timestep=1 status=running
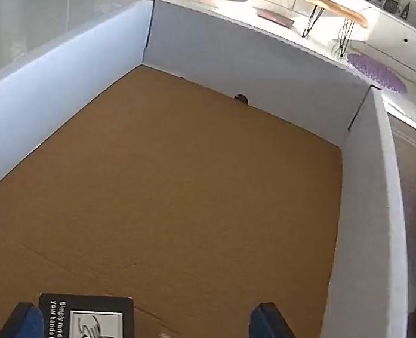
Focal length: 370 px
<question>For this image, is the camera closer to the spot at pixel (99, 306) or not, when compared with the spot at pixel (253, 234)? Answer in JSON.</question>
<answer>{"estimate": true}</answer>
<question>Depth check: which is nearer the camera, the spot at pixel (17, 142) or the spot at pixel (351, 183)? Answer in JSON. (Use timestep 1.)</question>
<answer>{"estimate": "spot at pixel (17, 142)"}</answer>
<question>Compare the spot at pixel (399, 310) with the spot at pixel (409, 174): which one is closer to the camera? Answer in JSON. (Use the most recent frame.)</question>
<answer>{"estimate": "spot at pixel (399, 310)"}</answer>
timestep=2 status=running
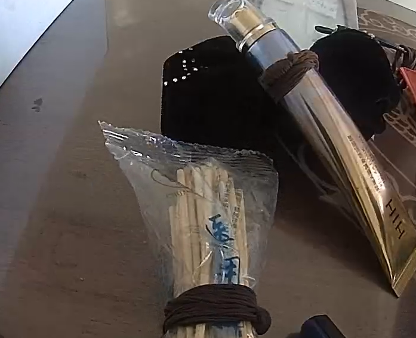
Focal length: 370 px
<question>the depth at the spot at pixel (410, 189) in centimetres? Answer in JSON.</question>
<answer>{"estimate_cm": 18.0}</answer>
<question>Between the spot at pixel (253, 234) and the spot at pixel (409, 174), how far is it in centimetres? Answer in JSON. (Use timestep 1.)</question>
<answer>{"estimate_cm": 33.5}</answer>
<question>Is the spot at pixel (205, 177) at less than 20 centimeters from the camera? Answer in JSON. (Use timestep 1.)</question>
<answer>{"estimate": false}</answer>
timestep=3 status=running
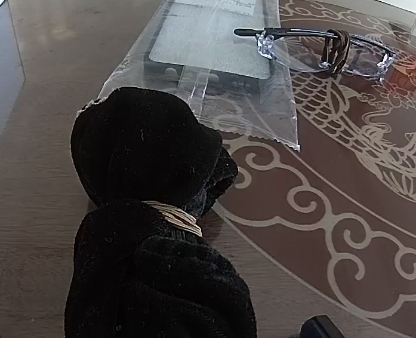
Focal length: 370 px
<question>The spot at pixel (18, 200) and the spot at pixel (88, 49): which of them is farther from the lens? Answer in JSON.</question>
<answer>{"estimate": "spot at pixel (88, 49)"}</answer>
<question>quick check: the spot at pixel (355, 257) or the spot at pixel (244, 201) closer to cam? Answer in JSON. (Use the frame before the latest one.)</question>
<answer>{"estimate": "spot at pixel (244, 201)"}</answer>
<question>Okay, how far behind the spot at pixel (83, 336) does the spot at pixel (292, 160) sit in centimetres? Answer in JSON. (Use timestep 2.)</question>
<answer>{"estimate_cm": 6.9}</answer>
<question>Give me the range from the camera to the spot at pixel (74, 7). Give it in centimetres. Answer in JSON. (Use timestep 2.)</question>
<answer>{"estimate_cm": 27.3}</answer>
